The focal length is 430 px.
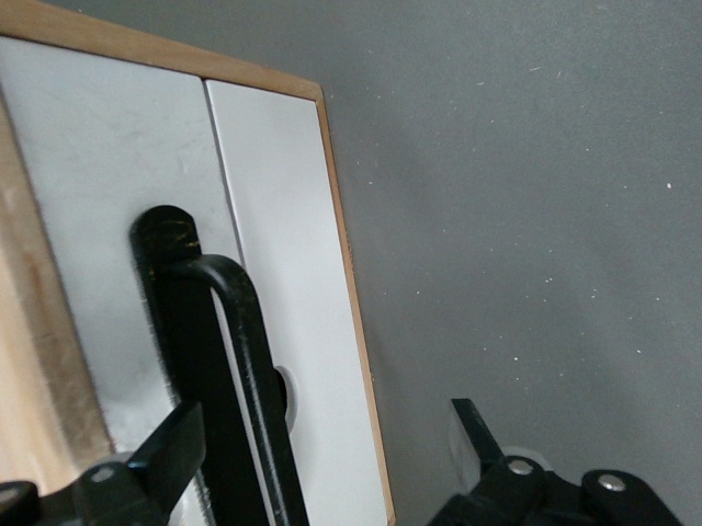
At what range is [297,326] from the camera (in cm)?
23.2

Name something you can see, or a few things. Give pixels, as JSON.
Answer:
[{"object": "black handle", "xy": [236, 374]}]

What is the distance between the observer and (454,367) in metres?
0.294

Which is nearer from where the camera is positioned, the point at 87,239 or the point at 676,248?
the point at 87,239

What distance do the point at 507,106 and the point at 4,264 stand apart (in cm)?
24.1

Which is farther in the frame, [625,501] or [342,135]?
[342,135]

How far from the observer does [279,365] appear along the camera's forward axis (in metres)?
0.212

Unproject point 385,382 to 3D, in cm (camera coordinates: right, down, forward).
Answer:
(2.3, 8.6, 31.8)

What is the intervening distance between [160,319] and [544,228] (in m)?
0.211

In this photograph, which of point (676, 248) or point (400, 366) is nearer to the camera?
point (676, 248)

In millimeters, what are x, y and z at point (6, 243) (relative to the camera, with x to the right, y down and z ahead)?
(-93, -6, 112)

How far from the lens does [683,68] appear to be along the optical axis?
207 millimetres

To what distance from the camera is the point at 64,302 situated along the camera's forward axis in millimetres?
125

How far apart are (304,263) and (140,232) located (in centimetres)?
10.8

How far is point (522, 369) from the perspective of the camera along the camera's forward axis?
0.275m

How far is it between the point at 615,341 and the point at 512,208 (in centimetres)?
9.9

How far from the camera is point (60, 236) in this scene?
126 mm

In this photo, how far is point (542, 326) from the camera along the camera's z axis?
264mm
